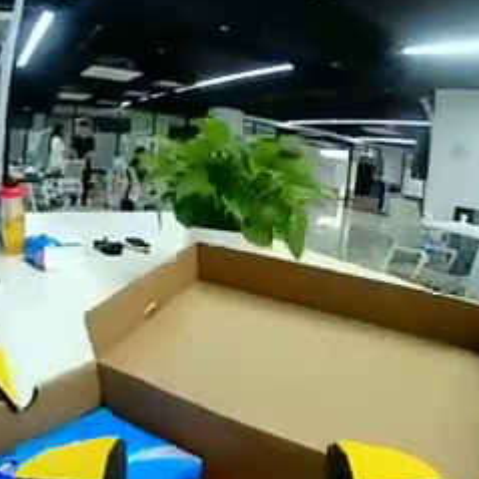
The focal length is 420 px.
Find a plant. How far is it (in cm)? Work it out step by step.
Location: (227, 181)
Edge pixels: (150, 156), (307, 204)
Apparent span = sqrt((307 - 150)^2 + (204 - 156)^2) = 164 px
Real span: about 31.5 cm
Depth = focal length * real span / apparent span = 420 * 31.5 / 164 = 80.7 cm
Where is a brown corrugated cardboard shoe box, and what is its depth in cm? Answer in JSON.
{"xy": [249, 357], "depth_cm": 31.3}
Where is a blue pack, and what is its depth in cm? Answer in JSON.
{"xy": [165, 475], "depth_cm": 24.7}
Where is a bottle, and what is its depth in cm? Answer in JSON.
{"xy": [9, 195], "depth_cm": 93.9}
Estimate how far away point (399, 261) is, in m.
2.821
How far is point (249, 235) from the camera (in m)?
0.737
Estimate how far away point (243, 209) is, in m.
0.726
